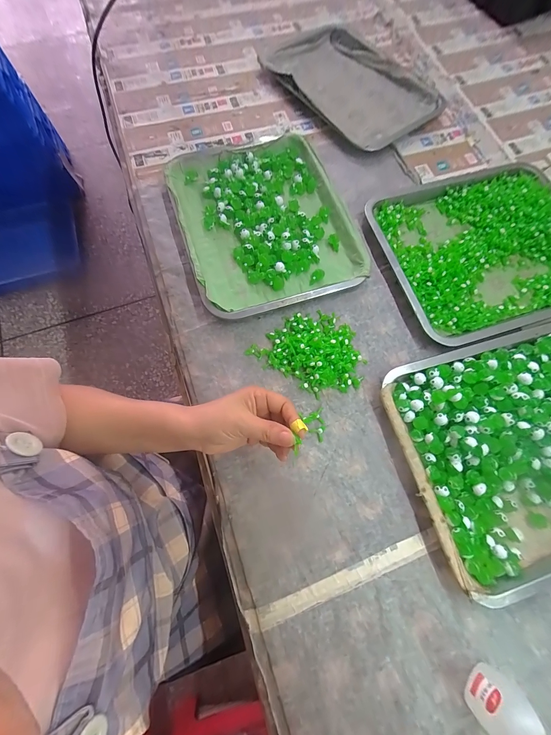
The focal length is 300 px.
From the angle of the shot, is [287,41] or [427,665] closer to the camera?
[427,665]

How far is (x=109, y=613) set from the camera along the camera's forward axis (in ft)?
0.657

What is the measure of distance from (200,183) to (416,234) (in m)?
0.348

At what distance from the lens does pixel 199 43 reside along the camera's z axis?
590mm

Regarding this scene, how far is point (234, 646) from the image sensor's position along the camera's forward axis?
451 mm

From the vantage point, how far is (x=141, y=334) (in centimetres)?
121.4

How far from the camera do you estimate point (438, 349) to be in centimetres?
40.5

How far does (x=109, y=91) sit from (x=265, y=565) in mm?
838

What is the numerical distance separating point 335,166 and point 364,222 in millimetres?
121

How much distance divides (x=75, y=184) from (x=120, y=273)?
0.537 m

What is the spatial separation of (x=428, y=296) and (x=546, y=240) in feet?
0.698

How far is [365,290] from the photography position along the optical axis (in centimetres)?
42.6

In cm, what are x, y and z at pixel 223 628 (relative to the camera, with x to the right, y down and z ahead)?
(-7.3, 36.4, 41.6)

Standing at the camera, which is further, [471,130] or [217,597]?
[471,130]

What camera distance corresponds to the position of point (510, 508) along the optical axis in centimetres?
33.4

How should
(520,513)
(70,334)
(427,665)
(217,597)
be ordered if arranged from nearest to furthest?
1. (427,665)
2. (520,513)
3. (217,597)
4. (70,334)

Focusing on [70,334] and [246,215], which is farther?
[70,334]

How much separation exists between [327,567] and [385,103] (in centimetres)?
74.1

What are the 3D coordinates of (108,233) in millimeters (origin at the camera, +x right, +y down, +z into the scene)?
(-769, -615, 1372)

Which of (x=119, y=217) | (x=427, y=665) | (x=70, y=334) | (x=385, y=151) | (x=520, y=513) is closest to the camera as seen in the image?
(x=427, y=665)

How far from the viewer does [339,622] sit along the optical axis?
0.308 meters

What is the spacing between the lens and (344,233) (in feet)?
1.462

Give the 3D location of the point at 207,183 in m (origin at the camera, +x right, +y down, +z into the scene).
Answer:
(-0.106, -0.288, 0.467)
